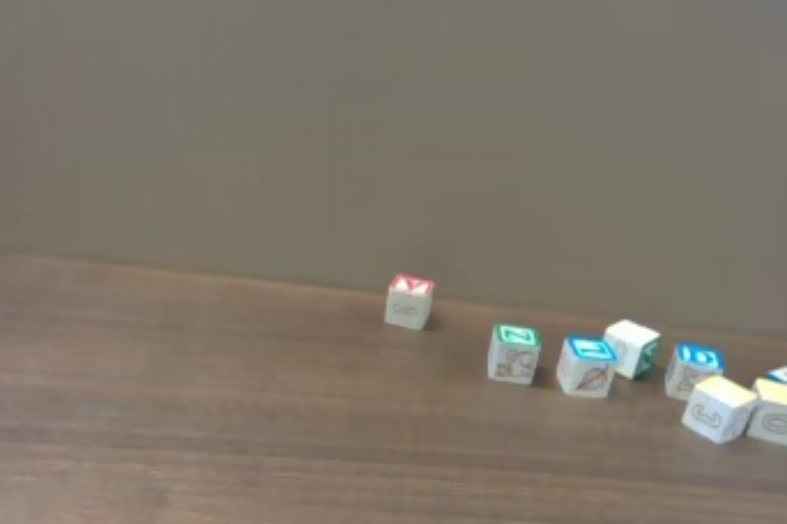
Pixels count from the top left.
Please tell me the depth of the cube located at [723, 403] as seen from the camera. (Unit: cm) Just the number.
47.3
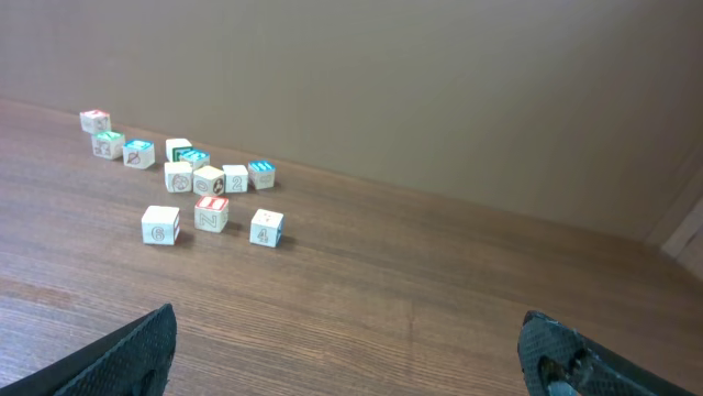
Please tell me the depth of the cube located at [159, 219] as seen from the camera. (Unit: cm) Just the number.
36.3
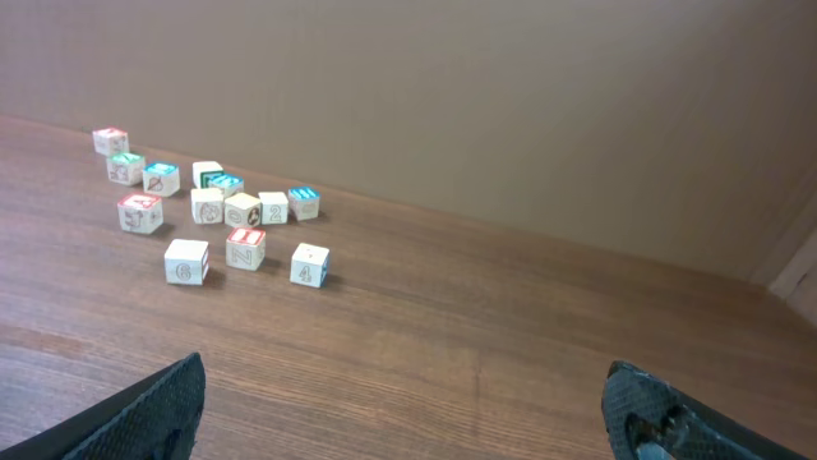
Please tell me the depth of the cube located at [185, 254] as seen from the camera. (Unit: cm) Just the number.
36.4
